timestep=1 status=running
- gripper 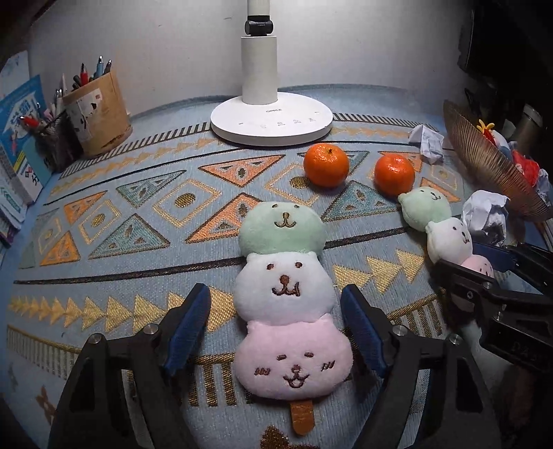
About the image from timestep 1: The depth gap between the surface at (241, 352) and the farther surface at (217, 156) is 124 mm.
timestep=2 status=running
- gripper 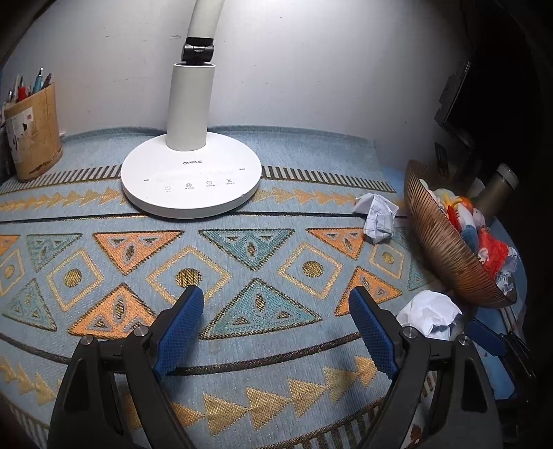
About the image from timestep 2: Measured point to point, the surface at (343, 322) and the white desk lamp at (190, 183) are 178 mm apart.
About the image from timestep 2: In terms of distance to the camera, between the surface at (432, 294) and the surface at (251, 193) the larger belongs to the surface at (251, 193).
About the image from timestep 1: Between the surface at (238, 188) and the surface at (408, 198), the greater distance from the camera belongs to the surface at (238, 188).
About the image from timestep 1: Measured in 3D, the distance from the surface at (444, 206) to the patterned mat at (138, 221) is 254 mm.
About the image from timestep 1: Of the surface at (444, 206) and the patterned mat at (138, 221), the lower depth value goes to the surface at (444, 206).
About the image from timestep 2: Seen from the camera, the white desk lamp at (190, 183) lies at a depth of 183 mm.
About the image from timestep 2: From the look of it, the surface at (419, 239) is 207 mm from the camera.
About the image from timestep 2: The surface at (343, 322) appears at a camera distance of 148 mm.
